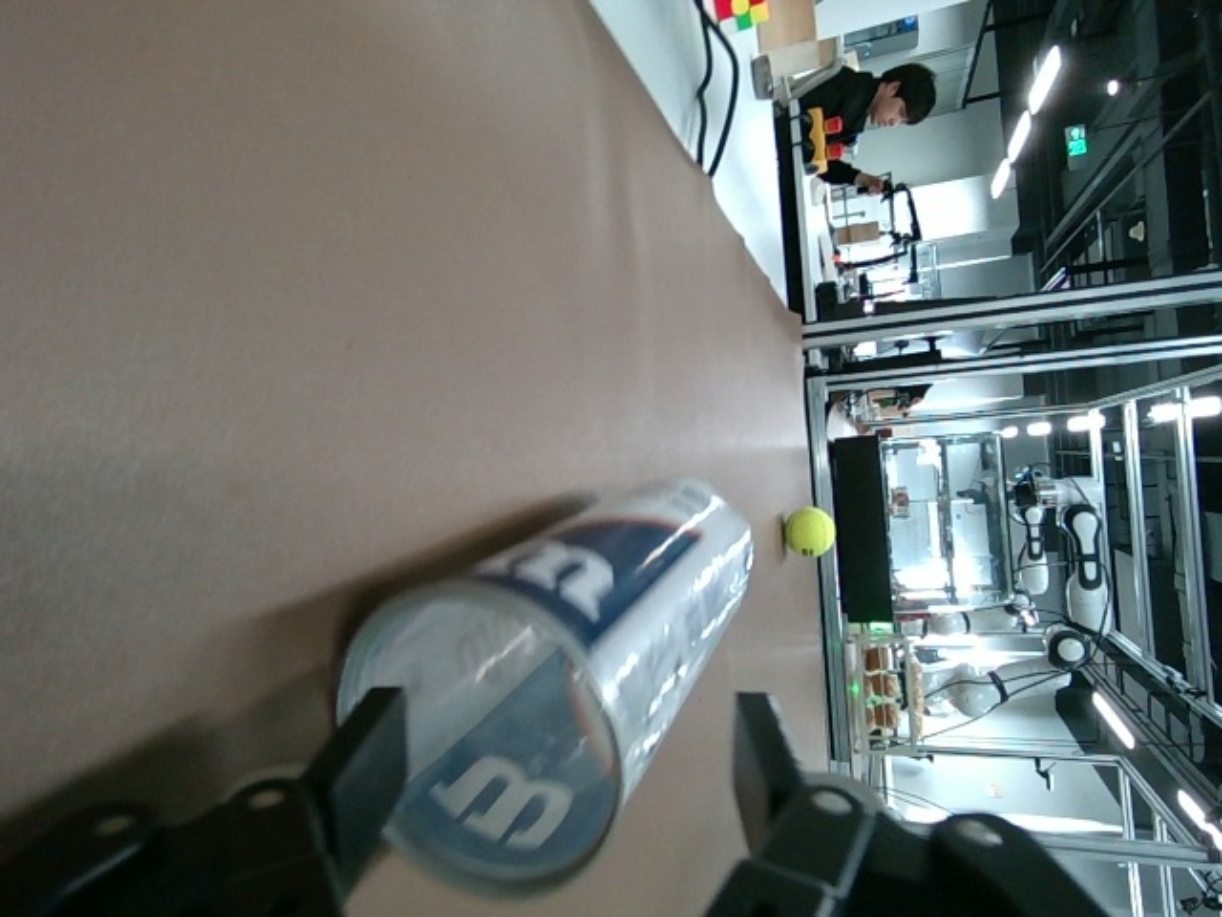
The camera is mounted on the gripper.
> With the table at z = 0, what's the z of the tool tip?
2.5 inches.
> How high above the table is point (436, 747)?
0.9 inches.
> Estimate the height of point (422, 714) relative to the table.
0.8 inches.
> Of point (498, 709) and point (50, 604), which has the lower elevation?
Point (50, 604).
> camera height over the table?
5.3 inches.
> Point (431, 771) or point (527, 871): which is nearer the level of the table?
Point (431, 771).
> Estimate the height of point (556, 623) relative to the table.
2.2 inches.
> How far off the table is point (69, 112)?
0.0 inches.
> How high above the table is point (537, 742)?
1.8 inches.
